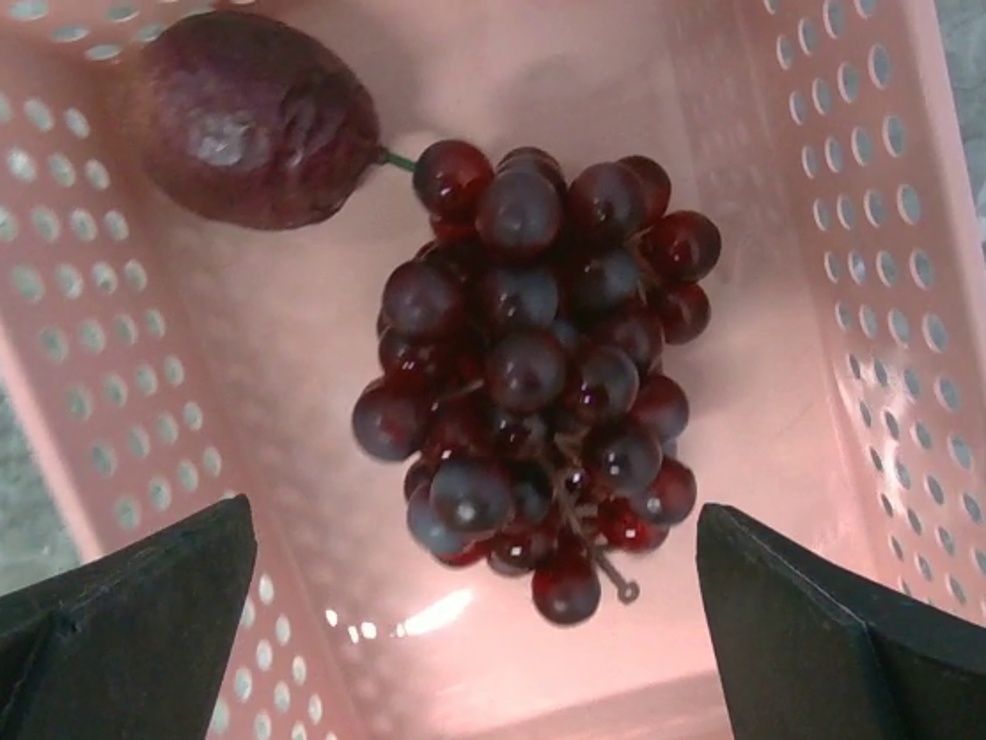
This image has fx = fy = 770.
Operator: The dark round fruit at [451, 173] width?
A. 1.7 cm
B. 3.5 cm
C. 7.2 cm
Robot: A. 1.7 cm
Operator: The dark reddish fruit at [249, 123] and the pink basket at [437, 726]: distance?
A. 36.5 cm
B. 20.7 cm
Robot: B. 20.7 cm
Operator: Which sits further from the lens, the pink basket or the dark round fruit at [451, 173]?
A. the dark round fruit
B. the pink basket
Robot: B. the pink basket
